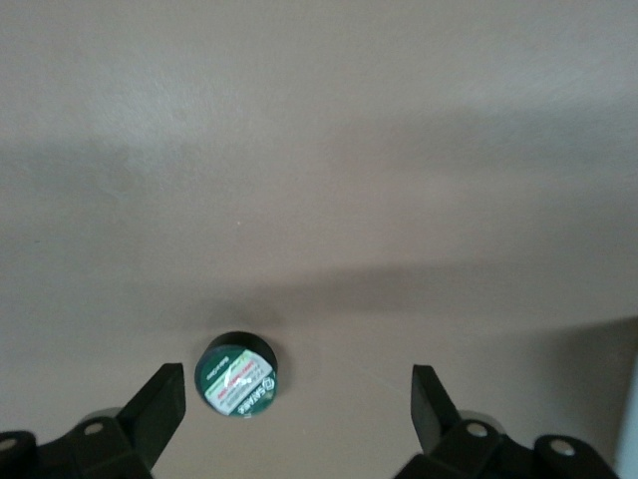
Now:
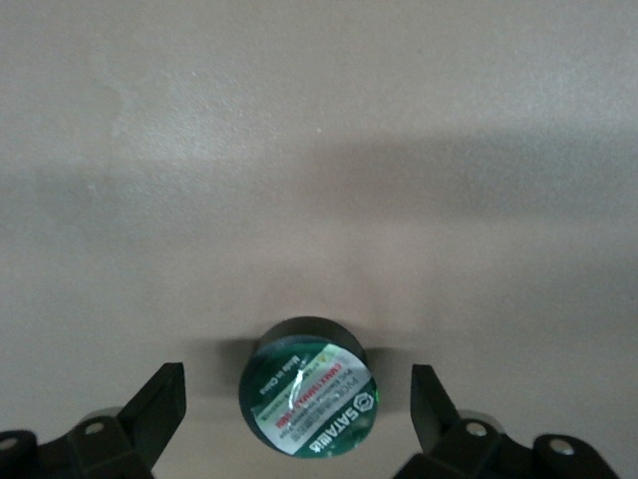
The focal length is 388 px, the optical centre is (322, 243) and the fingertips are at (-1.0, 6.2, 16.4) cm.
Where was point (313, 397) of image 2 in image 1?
[238, 380]
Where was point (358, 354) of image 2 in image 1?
[265, 355]
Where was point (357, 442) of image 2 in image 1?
[266, 408]
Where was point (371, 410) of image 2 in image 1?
[273, 389]
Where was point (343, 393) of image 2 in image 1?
[255, 379]
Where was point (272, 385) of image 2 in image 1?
[213, 374]
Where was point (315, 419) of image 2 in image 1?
[240, 394]
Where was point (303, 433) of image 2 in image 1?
[233, 402]
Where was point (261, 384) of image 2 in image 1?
[207, 373]
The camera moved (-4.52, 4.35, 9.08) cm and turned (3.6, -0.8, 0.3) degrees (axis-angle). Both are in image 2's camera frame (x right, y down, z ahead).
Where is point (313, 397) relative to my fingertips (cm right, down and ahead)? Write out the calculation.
Match in image 1: (238, 380)
Lens distortion: small
Corrected for the turn = (238, 380) rotated by (-3.6, 0.8, -0.3) degrees = (242, 408)
Parallax in x = 242 - 313 = -71 px
Pixels from centre = 242 - 322 = -80 px
Depth = (focal length × move right - pixels from centre × move ahead) / parallax = (388 × (-4.52) - (-80) × 9.08) / (-71) = (-1753.76 - (-726.4)) / (-71) = -1027.36 / (-71) = 14.5 cm
Right of the camera = (x - centre x) × depth / focal length = (313 - 322) × 14.5 / 388 = -0.3 cm
Down from the camera = (y - centre y) × depth / focal length = (397 - 243) × 14.5 / 388 = 5.8 cm
Offset = (right, down, depth) - fingertips = (-0.3, 5.8, 14.5) - (-1.0, 6.2, 16.4) = (0.7, -0.4, -1.9) cm
Between the fingers? yes
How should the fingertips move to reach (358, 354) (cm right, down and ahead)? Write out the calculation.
Match in image 1: (265, 355)
Lens distortion: small
Corrected for the turn = (265, 355) rotated by (-3.6, 0.8, -0.3) degrees = (270, 382)
Parallax in x = 270 - 358 = -88 px
Pixels from centre = 270 - 322 = -52 px
Depth = (focal length × move right - pixels from centre × move ahead) / parallax = (388 × (-4.52) - (-52) × 9.08) / (-88) = (-1753.76 - (-472.16)) / (-88) = -1281.6 / (-88) = 14.6 cm
Right of the camera = (x - centre x) × depth / focal length = (358 - 322) × 14.6 / 388 = 1.4 cm
Down from the camera = (y - centre y) × depth / focal length = (354 - 243) × 14.6 / 388 = 4.2 cm
Offset = (right, down, depth) - fingertips = (1.4, 4.2, 14.6) - (-1.0, 6.2, 16.4) = (2.4, -2.0, -1.8) cm
Between the fingers? no
